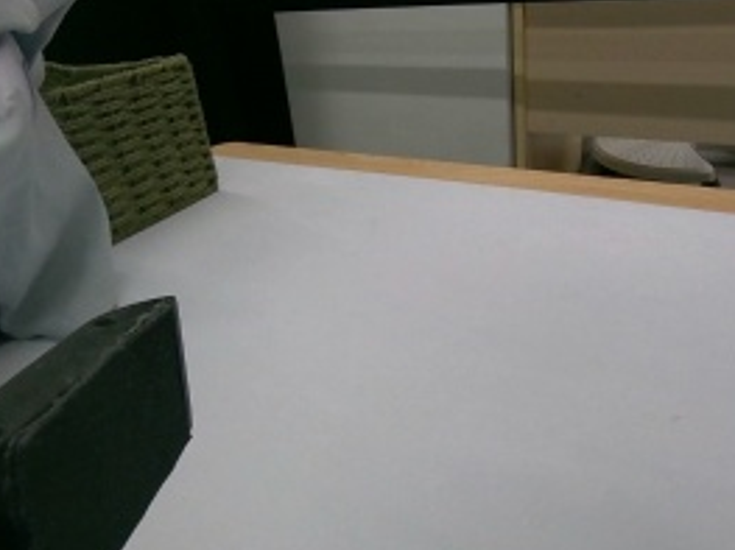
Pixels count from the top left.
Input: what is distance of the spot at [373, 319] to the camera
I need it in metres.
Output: 0.344 metres
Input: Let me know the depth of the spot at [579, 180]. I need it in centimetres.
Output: 53.4 centimetres
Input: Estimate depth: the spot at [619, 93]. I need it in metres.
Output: 1.430 metres
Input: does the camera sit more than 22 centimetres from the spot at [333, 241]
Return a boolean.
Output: True
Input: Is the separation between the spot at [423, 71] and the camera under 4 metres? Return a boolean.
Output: True
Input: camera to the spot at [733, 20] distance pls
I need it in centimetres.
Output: 121.6 centimetres
